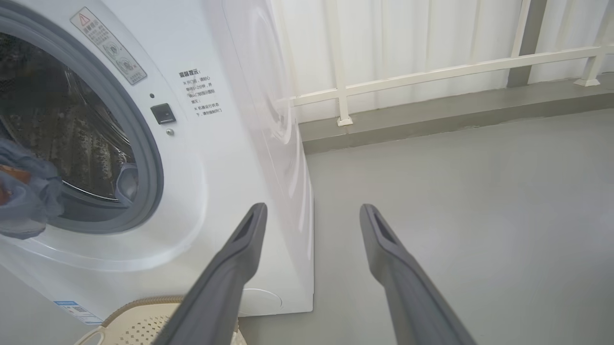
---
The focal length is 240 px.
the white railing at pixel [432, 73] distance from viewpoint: 107.1 cm
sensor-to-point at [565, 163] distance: 73.9 cm
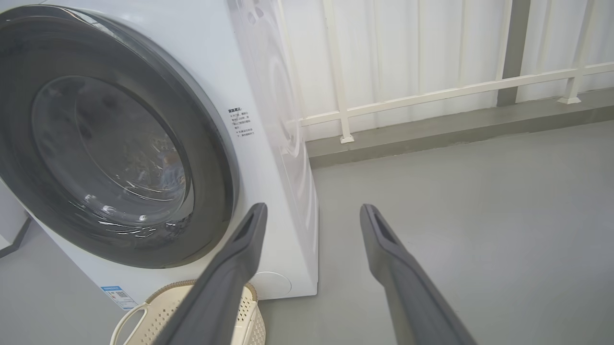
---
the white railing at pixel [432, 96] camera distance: 120.4 cm
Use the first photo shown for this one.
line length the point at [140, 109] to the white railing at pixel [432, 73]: 120.4 cm
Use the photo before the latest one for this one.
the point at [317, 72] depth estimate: 111.5 cm
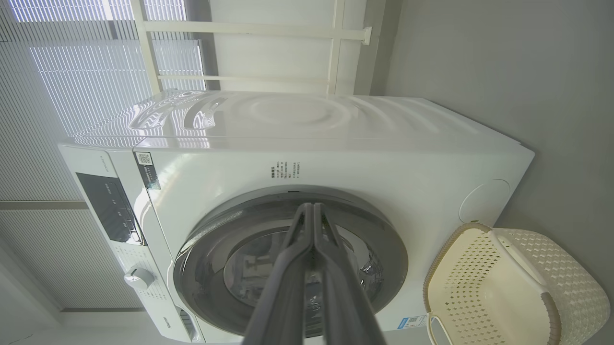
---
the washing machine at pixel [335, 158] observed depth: 38.3 cm
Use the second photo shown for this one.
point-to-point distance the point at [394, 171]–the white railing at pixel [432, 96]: 48.3 cm
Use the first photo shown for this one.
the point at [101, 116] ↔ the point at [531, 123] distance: 160.5 cm
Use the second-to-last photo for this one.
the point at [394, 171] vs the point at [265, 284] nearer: the point at [265, 284]
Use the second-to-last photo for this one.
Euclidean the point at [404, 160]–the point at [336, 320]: 86.4 cm
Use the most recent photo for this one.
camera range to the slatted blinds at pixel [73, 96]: 119.5 cm
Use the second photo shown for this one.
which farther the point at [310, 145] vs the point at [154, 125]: the point at [310, 145]
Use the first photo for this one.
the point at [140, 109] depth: 27.7 cm
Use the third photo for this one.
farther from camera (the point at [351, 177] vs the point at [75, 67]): the point at [75, 67]
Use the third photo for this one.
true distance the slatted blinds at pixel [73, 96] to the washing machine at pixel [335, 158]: 157.6 cm
